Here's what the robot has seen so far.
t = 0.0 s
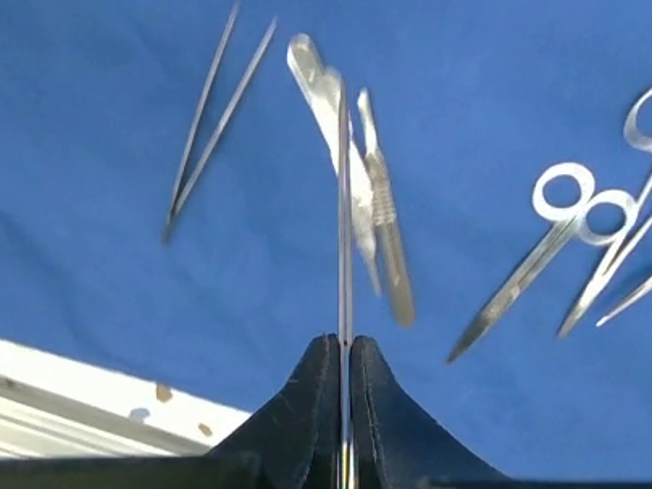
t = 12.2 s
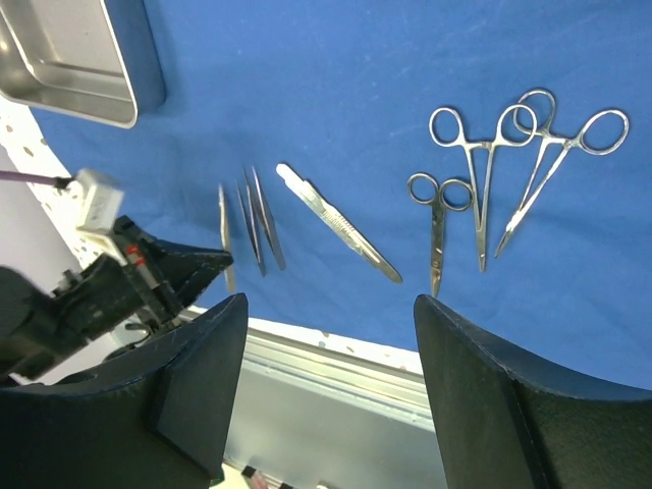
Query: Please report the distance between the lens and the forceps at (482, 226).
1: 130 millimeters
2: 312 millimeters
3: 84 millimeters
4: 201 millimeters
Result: 2
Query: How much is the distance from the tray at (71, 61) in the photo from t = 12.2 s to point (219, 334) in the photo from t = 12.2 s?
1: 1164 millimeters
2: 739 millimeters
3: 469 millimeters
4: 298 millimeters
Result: 3
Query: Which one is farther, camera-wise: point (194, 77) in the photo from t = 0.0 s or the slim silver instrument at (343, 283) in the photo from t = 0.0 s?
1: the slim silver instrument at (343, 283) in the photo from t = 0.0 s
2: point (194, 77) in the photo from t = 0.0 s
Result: 1
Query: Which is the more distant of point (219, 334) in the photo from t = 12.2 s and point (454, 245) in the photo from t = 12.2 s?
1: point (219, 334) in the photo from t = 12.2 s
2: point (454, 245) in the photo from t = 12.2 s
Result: 2
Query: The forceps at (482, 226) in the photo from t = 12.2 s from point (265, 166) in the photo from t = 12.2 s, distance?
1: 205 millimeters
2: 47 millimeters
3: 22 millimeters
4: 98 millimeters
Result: 1
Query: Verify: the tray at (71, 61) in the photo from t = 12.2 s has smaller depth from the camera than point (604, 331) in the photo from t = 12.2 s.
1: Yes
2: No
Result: 2
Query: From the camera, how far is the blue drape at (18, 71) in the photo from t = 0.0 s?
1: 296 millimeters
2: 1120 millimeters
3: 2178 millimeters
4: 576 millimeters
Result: 1
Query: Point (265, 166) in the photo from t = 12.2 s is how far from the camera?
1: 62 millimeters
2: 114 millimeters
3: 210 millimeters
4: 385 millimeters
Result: 4
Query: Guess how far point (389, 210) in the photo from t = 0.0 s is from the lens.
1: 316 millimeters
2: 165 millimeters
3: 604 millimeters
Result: 1
